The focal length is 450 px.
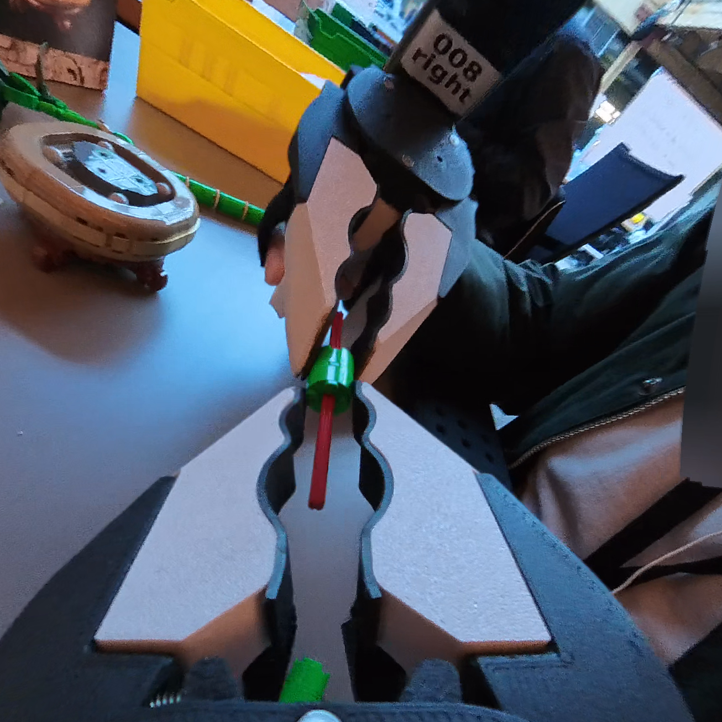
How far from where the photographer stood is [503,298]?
38.5 centimetres

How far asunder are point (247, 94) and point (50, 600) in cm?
53.6

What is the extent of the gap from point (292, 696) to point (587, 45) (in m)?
1.155

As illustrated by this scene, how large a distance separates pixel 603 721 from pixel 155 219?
27.5cm

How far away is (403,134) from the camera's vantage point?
0.219 meters

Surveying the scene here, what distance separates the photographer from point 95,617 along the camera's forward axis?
2.33 inches

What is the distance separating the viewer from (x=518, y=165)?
103.2 cm

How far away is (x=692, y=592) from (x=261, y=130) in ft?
1.778

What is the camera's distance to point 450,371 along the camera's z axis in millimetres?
388

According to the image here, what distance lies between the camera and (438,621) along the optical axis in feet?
0.202

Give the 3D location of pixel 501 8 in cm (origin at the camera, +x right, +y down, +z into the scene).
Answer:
(5.1, -12.7, 19.4)

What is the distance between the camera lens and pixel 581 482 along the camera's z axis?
288 millimetres

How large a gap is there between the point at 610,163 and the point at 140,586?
1.569m

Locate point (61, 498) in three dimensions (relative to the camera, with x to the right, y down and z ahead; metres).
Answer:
(-0.122, 0.057, 0.166)

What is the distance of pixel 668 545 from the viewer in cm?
23.5

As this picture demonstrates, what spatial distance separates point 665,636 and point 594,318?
23.4cm

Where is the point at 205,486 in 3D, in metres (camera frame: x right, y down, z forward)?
(-0.032, 0.027, 0.087)

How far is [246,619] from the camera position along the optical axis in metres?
0.062
